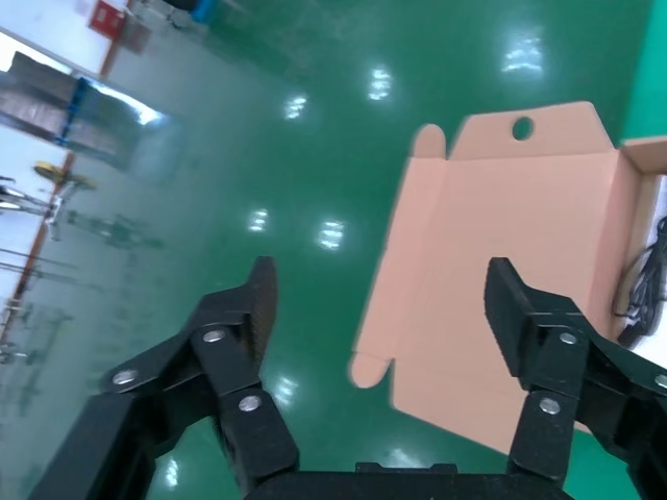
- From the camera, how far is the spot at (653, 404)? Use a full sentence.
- Measured from the camera, the spot at (653, 404) is 3.6 inches away.
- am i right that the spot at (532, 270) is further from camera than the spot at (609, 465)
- yep
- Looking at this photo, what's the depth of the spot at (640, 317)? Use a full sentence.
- The distance from the camera to the spot at (640, 317) is 13.6 inches.
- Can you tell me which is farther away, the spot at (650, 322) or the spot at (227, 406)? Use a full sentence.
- Between the spot at (650, 322) and the spot at (227, 406), the greater distance from the camera belongs to the spot at (650, 322).
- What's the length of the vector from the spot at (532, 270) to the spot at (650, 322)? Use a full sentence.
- A straight line from the spot at (532, 270) to the spot at (650, 322) would be 4.0 inches long.
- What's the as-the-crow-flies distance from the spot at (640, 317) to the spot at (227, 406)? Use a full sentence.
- The spot at (640, 317) and the spot at (227, 406) are 14.5 inches apart.
